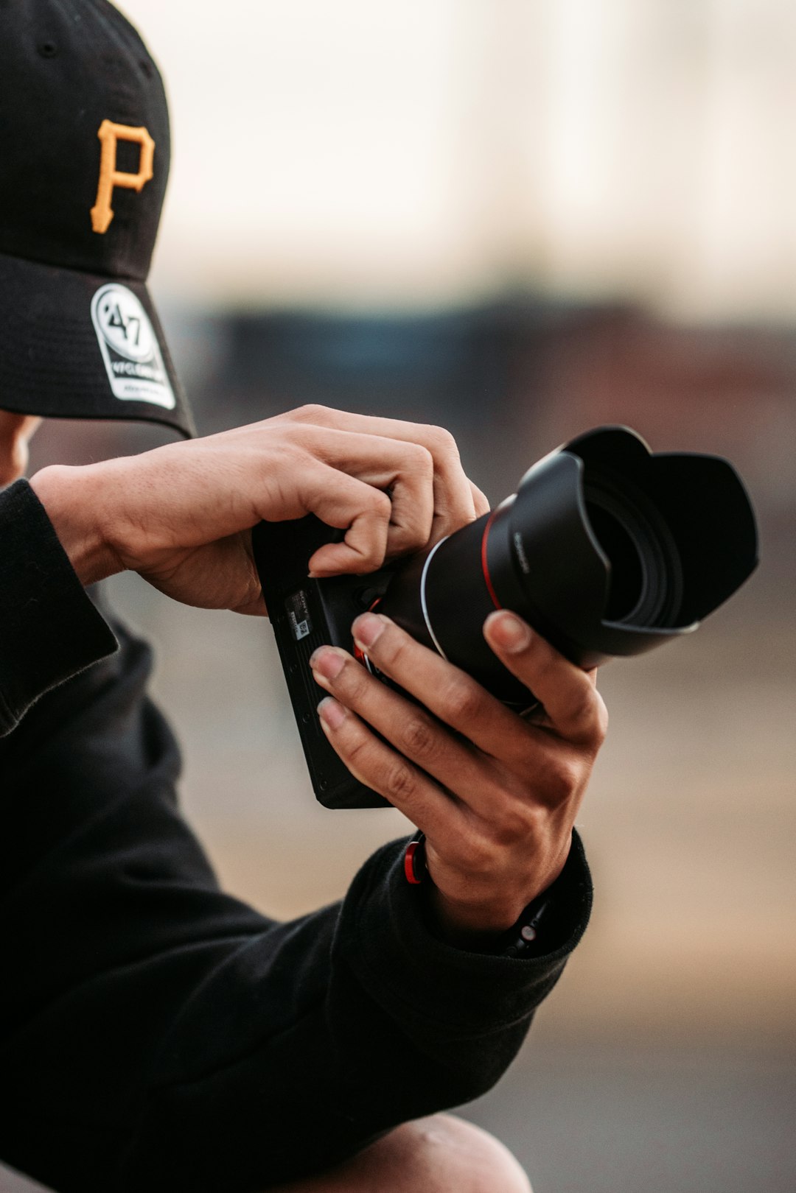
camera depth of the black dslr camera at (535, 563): 703 millimetres
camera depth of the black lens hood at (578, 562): 688 millimetres
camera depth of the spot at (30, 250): 921 millimetres
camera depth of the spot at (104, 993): 933 millimetres
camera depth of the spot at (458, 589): 745 millimetres
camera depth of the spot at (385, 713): 758 millimetres
